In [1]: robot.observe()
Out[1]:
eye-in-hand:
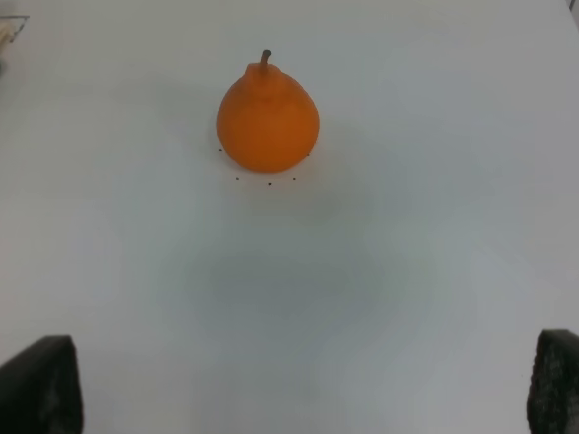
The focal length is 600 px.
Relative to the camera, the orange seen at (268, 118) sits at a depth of 40.4 cm.
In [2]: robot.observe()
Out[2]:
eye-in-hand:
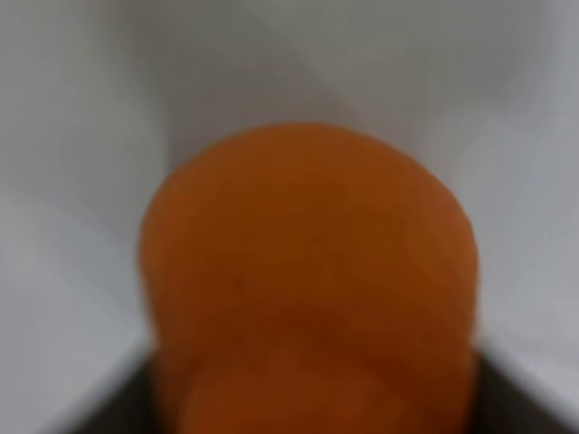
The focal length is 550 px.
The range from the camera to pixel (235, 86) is 13.8 cm.
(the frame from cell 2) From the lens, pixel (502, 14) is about 12.9 cm away.
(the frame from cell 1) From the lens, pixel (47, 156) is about 52.6 cm away.
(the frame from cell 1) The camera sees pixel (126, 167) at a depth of 51.8 cm.
